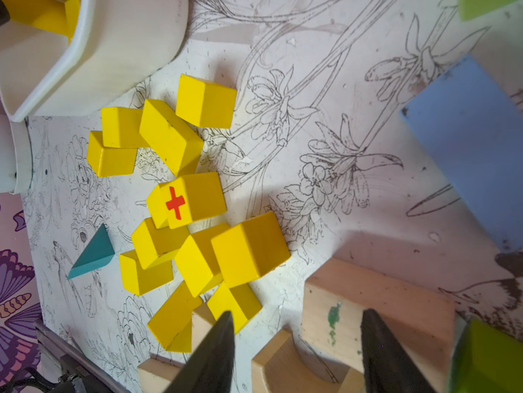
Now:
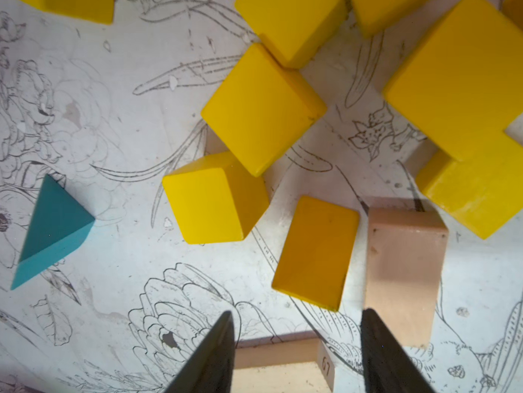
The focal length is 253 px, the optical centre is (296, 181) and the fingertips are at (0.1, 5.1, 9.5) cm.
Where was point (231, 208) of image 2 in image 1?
[137, 280]
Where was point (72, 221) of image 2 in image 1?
[103, 252]
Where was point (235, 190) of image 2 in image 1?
[140, 271]
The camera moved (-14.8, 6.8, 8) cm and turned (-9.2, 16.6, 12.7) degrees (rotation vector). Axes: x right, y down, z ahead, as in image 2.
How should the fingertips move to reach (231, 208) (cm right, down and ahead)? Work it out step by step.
Match in image 1: (137, 280)
Lens distortion: small
Without the rotation = (137, 280) rotated by (9.2, -16.6, -12.7) degrees = (55, 300)
Shift in x = 55 - 231 = -176 px
Pixels from centre = 55 - 296 = -241 px
Depth = (focal length * move right - pixels from centre * move ahead) / shift = (253 * (-14.8) - (-241) * 8) / (-176) = (-3744.4 - (-1928)) / (-176) = -1816.4 / (-176) = 10.3 cm
Right of the camera = (x - centre x) * depth / focal length = (231 - 296) * 10.3 / 253 = -2.6 cm
Down from the camera = (y - centre y) * depth / focal length = (208 - 181) * 10.3 / 253 = 1.1 cm
From the fingertips = (right, down, depth) - fingertips = (-2.6, 1.1, 10.3) - (0.1, 5.1, 9.5) = (-2.7, -4.0, 0.8) cm
Between the fingers? no
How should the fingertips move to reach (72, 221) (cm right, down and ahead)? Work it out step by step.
Match in image 1: (103, 252)
Lens distortion: small
Without the rotation = (103, 252) rotated by (9.2, -16.6, -12.7) degrees = (-8, 285)
Shift in x = -8 - 72 = -80 px
Pixels from centre = -8 - 296 = -304 px
Depth = (focal length * move right - pixels from centre * move ahead) / shift = (253 * (-14.8) - (-304) * 8) / (-80) = (-3744.4 - (-2432)) / (-80) = -1312.4 / (-80) = 16.4 cm
Right of the camera: about -14.5 cm
Down from the camera: about 2.4 cm
From the fingertips = (right, down, depth) - fingertips = (-14.5, 2.4, 16.4) - (0.1, 5.1, 9.5) = (-14.6, -2.7, 6.9) cm
Between the fingers? no
